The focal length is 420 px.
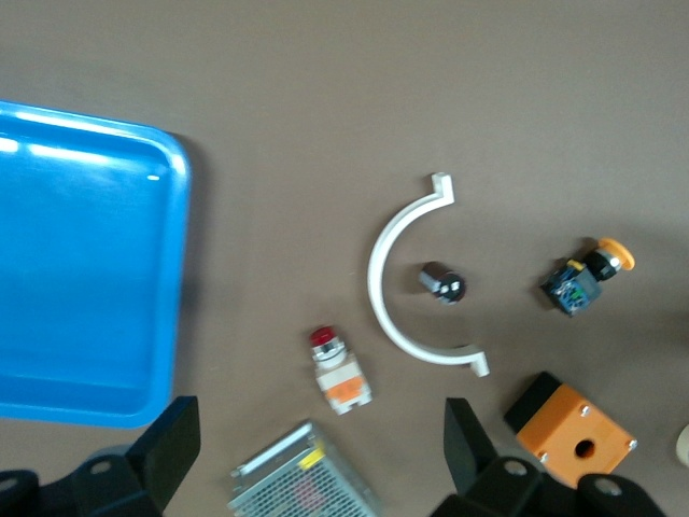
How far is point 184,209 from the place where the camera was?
0.34 metres

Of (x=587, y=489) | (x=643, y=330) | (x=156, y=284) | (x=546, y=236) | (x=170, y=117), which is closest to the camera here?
(x=587, y=489)

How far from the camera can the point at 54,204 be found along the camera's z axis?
35.6 cm

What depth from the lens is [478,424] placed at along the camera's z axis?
0.13 meters

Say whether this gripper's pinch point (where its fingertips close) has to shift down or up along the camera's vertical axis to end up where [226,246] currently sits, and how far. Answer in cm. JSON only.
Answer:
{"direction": "up", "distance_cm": 7.8}

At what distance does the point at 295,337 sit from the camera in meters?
0.40

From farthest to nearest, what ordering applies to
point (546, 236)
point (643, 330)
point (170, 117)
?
1. point (643, 330)
2. point (546, 236)
3. point (170, 117)

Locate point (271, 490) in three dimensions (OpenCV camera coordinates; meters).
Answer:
(-0.071, 0.213, 0.389)

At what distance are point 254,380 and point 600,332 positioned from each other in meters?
0.36

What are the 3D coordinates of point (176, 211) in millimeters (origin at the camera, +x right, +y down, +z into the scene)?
(-140, -42, 339)

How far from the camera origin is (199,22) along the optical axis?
0.34 meters

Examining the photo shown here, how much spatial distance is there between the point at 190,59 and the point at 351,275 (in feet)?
0.76

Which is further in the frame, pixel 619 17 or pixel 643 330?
pixel 643 330

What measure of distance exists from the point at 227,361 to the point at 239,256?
0.10 m

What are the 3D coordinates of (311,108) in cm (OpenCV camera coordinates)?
(-3.2, -13.5, 36.3)

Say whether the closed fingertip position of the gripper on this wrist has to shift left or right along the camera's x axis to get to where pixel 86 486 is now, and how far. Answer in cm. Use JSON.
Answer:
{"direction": "left", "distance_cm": 5.1}

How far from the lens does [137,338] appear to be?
1.263ft

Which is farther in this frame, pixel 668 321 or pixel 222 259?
pixel 668 321

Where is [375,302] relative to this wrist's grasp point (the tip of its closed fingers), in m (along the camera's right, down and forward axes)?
(0.035, -0.027, 0.217)

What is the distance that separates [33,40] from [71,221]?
0.477 feet

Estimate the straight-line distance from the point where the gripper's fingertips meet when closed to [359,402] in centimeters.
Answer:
24.3

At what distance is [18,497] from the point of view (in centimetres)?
9.4

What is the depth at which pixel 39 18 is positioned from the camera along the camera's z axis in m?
0.33

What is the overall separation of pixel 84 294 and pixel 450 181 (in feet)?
1.15

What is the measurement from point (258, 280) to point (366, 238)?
0.11 meters

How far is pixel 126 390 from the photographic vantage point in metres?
0.39
